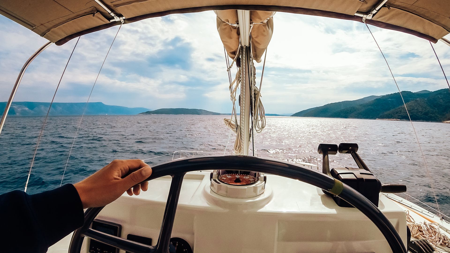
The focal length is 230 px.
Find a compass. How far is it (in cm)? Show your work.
Pixel: (237, 183)
Endpoints: (211, 182), (265, 185)
Span in pixels = √((265 − 211)² + (185 − 182)²) = 54 px
True span ≈ 16.7 cm
Distance = focal length × true span / span in pixels = 230 × 16.7 / 54 = 71.1 cm
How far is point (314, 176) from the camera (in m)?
0.406
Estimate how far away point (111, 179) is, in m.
0.450
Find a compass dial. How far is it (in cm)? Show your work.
Pixel: (237, 179)
Endpoints: (217, 178), (257, 180)
Span in pixels = √((257 − 217)² + (180 − 178)²) = 40 px
True span ≈ 13.0 cm
Distance = focal length × true span / span in pixels = 230 × 13.0 / 40 = 74.8 cm
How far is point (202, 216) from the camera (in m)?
0.649
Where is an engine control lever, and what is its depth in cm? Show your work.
Pixel: (362, 165)
Endpoints: (340, 143), (399, 192)
Span in pixels = √((399 − 340)² + (192 − 143)²) = 77 px
True span ≈ 26.2 cm
Distance = focal length × true span / span in pixels = 230 × 26.2 / 77 = 78.3 cm
